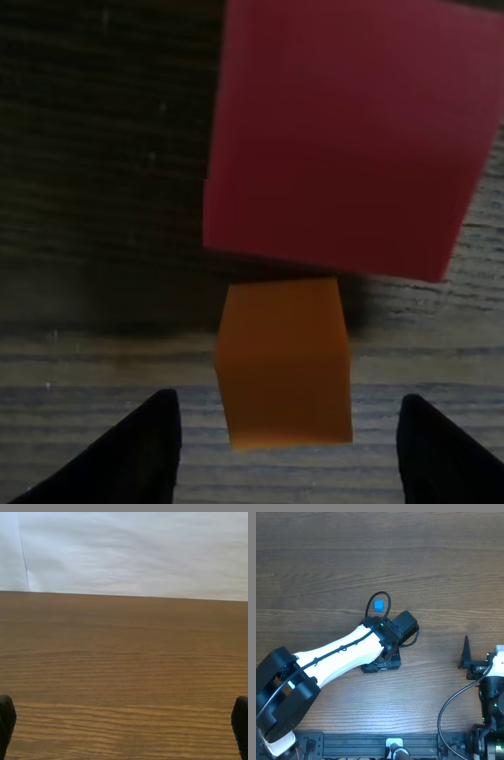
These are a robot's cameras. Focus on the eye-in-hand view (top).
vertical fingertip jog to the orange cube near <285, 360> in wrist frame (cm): 2 up
